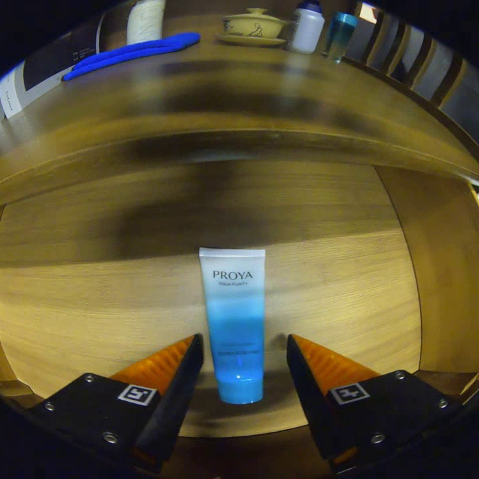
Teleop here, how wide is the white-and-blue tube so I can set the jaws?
about 37 mm

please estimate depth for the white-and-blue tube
about 134 mm

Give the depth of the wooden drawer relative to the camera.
about 135 mm

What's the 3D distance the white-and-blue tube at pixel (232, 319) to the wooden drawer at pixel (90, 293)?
about 112 mm

